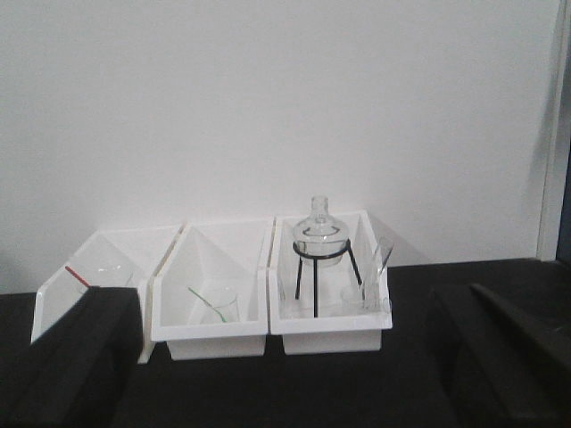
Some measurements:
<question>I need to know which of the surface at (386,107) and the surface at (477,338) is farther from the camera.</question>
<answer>the surface at (386,107)</answer>
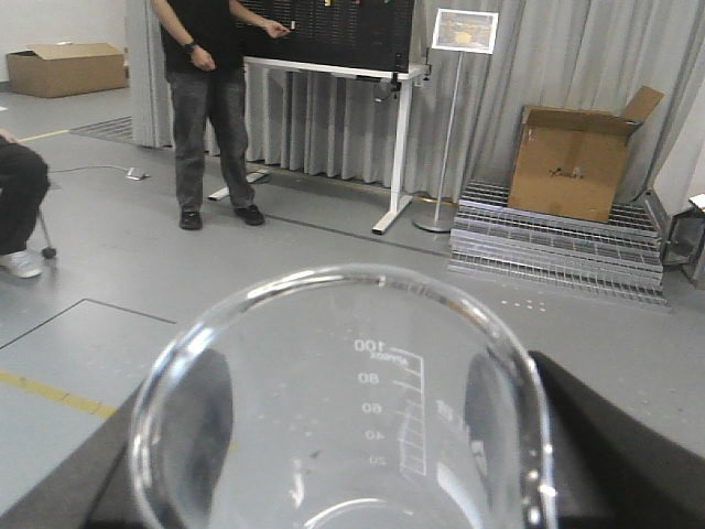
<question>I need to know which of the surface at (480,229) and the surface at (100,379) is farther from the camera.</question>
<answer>the surface at (480,229)</answer>
